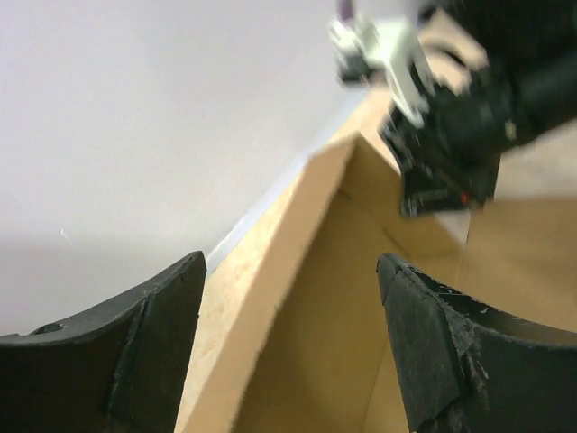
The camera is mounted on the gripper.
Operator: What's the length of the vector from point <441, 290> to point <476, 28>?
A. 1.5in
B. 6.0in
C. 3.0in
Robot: B. 6.0in
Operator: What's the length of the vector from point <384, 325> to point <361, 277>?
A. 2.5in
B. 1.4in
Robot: A. 2.5in
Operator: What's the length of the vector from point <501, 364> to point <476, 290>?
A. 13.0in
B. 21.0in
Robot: A. 13.0in
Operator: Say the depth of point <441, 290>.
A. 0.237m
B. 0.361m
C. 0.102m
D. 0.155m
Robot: C. 0.102m
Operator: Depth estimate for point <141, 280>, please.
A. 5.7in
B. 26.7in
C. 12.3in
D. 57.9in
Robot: B. 26.7in
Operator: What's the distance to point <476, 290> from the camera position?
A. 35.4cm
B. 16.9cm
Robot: A. 35.4cm
